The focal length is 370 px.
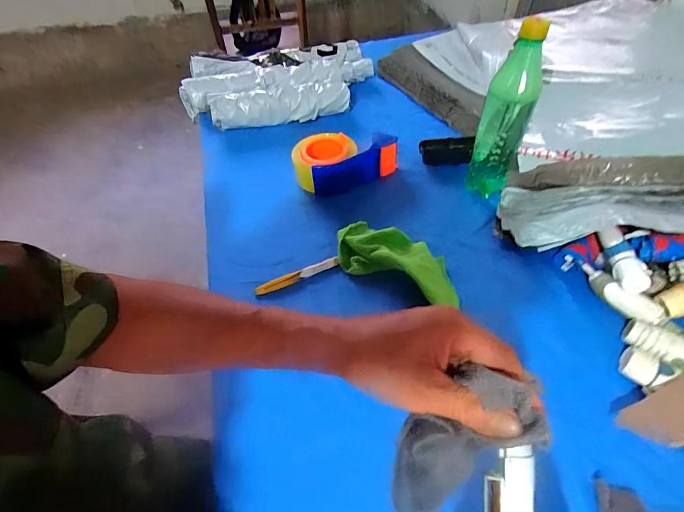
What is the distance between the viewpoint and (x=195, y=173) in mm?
1570

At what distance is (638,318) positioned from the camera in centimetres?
41.1

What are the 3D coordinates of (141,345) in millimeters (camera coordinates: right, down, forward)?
(-167, 74, 312)

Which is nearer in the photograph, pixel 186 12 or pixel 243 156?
pixel 243 156

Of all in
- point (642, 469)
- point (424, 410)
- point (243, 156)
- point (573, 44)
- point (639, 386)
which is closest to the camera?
point (424, 410)

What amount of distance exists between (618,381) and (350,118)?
23.03 inches

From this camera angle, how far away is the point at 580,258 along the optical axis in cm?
46.3

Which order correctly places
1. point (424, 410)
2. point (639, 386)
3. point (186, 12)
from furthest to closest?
point (186, 12) > point (639, 386) > point (424, 410)

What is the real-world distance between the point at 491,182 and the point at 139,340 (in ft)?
1.625

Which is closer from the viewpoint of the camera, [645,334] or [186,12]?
[645,334]

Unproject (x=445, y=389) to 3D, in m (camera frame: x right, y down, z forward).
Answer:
(0.065, 0.083, 0.234)

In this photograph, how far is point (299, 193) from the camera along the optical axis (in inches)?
23.69

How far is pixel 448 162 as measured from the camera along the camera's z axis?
62.3cm

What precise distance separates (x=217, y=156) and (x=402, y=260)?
0.407 meters

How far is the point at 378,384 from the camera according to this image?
246mm

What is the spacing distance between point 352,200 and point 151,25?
88.21 inches

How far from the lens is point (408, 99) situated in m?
0.759

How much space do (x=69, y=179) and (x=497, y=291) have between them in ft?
6.450

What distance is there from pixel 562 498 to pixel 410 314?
0.808ft

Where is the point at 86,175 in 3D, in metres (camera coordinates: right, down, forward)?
(-1.180, -0.373, 1.727)

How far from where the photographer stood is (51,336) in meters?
0.261

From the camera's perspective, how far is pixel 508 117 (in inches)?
18.84

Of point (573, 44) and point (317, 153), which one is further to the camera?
point (573, 44)
